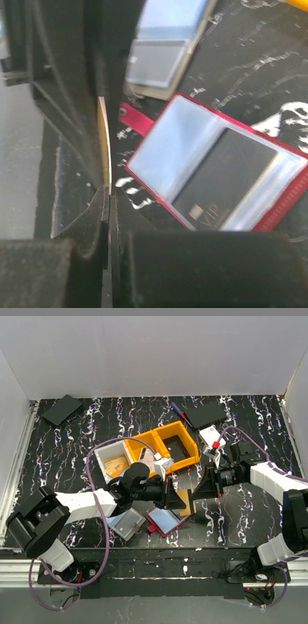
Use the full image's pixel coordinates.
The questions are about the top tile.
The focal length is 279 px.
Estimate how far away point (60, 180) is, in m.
0.41
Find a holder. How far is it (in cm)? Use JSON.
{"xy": [163, 144], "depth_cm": 28.5}
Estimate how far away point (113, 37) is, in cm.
13.9
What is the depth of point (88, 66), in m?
0.14
